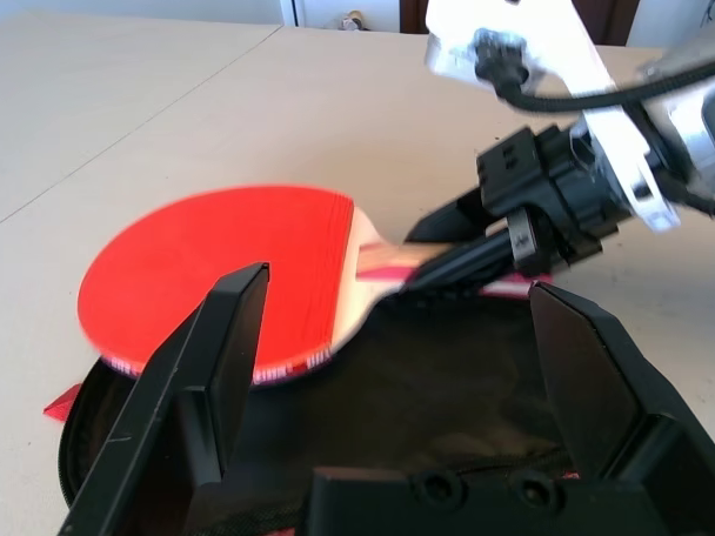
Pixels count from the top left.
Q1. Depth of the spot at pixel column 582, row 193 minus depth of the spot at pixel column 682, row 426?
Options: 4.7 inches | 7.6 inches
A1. 4.7 inches

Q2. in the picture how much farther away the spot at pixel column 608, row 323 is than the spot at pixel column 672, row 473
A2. 0.9 inches.

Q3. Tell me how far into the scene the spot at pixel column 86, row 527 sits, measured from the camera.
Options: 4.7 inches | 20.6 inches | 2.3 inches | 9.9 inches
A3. 2.3 inches

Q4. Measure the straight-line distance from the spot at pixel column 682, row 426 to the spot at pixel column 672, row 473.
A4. 0.3 inches.

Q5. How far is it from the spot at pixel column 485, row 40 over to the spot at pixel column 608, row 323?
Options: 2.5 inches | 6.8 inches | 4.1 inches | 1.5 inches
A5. 4.1 inches

